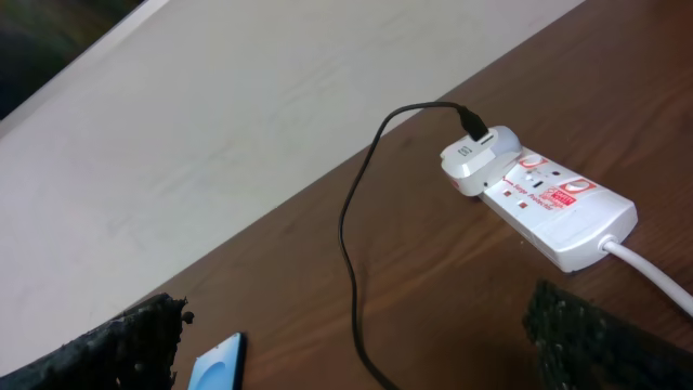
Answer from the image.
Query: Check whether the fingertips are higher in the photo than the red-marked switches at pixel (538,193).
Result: no
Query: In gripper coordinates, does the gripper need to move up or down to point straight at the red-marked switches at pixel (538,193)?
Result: down
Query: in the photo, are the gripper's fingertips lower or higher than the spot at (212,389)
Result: higher
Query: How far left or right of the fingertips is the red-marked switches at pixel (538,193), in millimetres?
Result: 155mm to the right
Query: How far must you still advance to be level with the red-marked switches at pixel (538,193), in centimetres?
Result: 18.3cm
